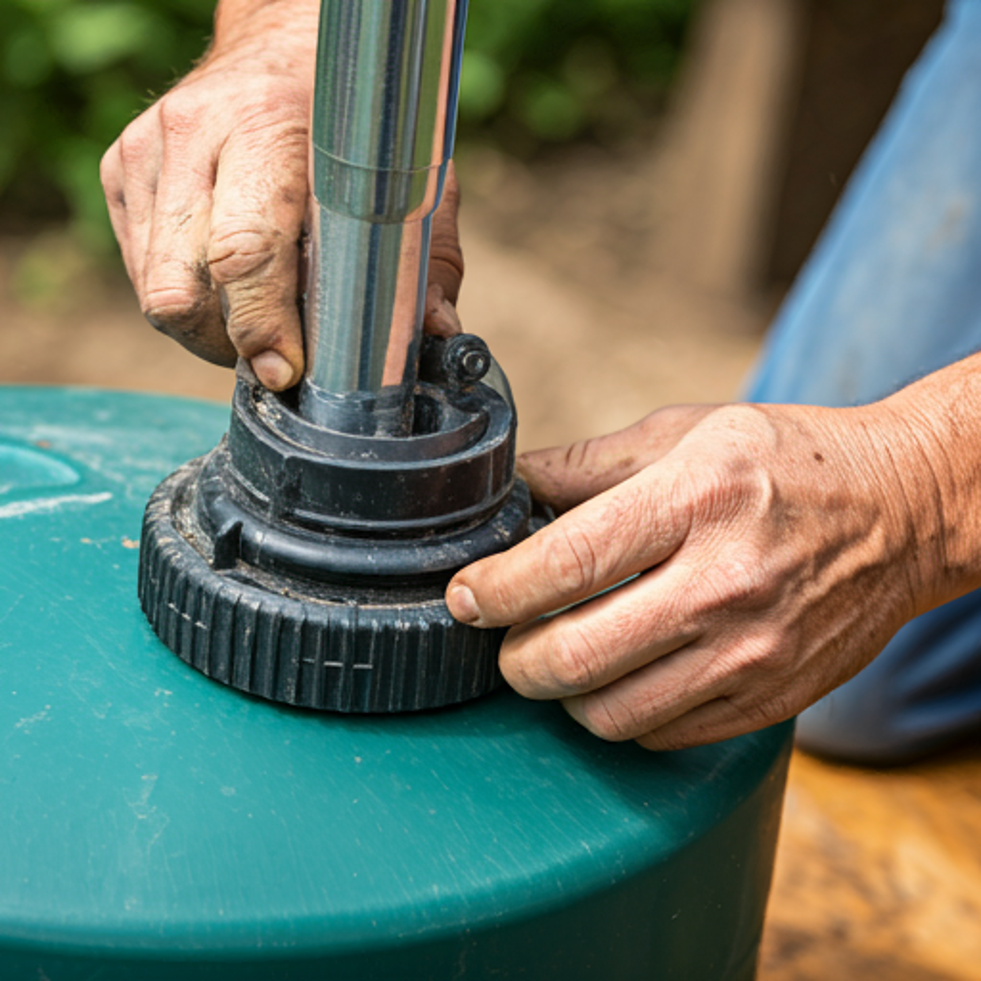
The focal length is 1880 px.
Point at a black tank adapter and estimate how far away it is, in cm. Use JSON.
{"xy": [340, 547], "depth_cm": 55.8}
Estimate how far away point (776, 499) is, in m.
0.587
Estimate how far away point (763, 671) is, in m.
0.588
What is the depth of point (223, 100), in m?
0.658
